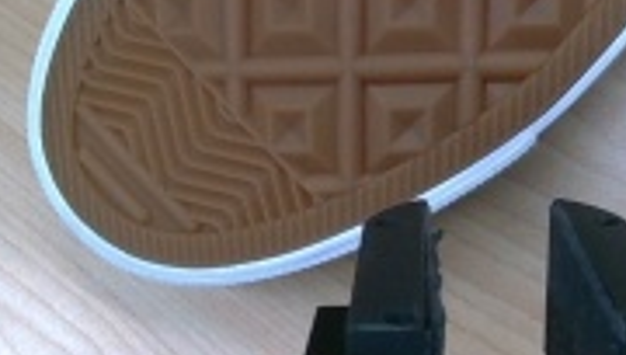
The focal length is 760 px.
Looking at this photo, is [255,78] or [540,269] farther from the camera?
[540,269]

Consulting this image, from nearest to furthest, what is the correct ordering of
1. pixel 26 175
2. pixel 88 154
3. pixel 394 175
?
pixel 394 175
pixel 88 154
pixel 26 175

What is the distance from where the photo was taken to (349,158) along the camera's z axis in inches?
6.06

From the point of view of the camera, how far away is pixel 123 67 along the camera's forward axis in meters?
0.167

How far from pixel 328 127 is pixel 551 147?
65mm

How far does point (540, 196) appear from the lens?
0.604 feet

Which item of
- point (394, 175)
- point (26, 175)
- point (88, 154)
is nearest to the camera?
point (394, 175)

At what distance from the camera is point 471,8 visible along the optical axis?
0.146 m

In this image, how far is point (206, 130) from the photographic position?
16.2 centimetres

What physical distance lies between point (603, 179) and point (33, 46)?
15.8cm

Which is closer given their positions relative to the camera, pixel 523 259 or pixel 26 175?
pixel 523 259

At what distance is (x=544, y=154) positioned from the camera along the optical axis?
18.7cm

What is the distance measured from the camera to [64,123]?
0.173 m

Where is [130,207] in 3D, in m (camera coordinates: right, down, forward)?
(-0.038, 0.007, 0.171)

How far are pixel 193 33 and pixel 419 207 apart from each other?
71 mm

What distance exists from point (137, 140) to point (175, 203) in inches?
0.61

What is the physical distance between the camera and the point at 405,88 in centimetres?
15.0

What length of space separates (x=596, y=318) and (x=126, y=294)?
0.474 feet

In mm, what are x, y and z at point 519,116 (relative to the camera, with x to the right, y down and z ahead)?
(41, -12, 145)

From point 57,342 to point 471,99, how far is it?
0.122 m

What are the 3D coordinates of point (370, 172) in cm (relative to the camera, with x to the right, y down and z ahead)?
(1.2, -0.1, 15.3)

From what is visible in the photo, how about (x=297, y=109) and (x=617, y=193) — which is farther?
(x=617, y=193)

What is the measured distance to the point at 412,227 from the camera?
100 millimetres
